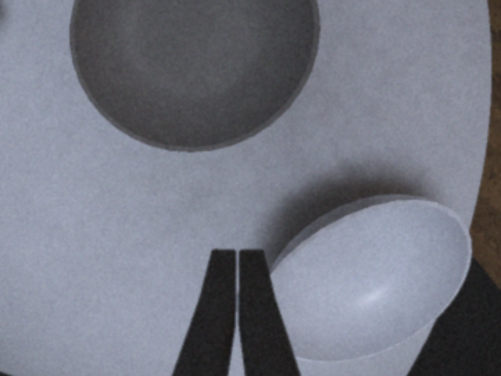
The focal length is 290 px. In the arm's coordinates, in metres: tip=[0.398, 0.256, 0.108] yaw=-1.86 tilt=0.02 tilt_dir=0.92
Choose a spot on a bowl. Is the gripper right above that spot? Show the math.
Bowl: pixel (194, 31)
Spot straight below the gripper: (240, 169)
Offset right in the image ≈ -0.024 m
Offset up in the image ≈ 0.085 m
Image right, in the arm's axes = (cos(yaw), sin(yaw)) = (cos(-1.86), sin(-1.86)) = (-0.285, -0.958)
Image up, in the arm's axes = (-sin(yaw), cos(yaw)) = (0.958, -0.285)
Move = offset right × image right + offset up × image up = -0.024 × (-0.285, -0.958) + 0.085 × (0.958, -0.285) = (0.088, -0.001) m
Target = tip + move = (0.398, 0.256) + (0.088, -0.001) = (0.486, 0.255) m
Distance to move = √(0.088² + (-0.001)²) = 0.088 m
Lined up (within 0.02 m)? 0.088 ≥ 0.02, so no
